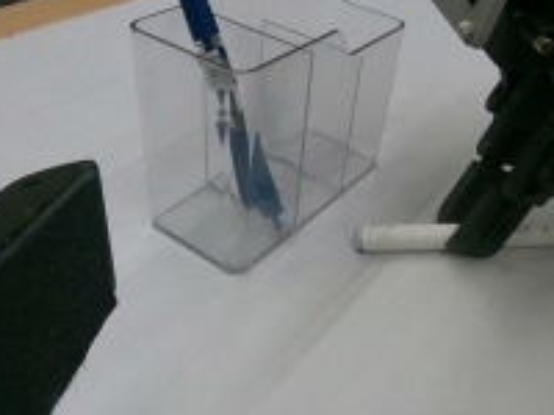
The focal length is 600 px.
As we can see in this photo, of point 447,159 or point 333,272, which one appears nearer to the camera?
point 333,272

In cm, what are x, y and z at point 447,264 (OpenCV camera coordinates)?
(8.4, 2.8, 28.9)

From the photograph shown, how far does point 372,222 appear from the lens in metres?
0.312

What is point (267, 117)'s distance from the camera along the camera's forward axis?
0.237 m

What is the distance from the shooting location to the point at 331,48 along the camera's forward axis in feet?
0.823

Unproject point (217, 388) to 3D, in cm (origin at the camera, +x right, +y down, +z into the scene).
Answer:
(-2.2, 6.9, 23.0)

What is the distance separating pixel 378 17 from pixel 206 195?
132 millimetres

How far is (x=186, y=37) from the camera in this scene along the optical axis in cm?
26.6

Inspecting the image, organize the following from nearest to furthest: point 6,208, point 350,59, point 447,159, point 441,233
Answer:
point 6,208 < point 350,59 < point 441,233 < point 447,159

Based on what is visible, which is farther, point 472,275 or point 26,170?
point 26,170

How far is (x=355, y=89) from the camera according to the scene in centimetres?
28.5

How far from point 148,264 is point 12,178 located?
100 mm

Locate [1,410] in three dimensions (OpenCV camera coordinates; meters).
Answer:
(-0.032, 0.024, 0.072)

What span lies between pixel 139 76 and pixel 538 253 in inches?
8.25

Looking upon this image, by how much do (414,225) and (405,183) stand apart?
54 millimetres

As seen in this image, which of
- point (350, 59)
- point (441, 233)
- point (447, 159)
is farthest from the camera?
point (447, 159)

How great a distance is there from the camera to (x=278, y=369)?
23.8cm

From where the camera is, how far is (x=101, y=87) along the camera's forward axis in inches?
16.03

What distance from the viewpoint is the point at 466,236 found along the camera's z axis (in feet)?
0.918

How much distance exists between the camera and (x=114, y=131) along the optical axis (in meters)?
0.368

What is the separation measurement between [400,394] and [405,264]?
7.5 cm

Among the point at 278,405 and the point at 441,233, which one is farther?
the point at 441,233

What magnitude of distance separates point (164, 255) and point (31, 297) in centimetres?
21.2
